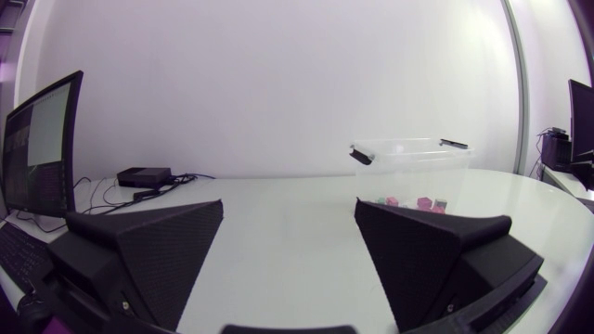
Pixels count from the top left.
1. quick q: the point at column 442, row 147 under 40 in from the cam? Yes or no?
Yes.
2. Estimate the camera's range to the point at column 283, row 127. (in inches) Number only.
30.5
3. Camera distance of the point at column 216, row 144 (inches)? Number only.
31.2
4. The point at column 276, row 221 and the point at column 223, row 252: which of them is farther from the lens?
point at column 276, row 221
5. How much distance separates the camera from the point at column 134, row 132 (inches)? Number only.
30.8
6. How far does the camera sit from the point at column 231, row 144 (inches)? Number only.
31.1
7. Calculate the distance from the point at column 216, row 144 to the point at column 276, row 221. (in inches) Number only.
17.5
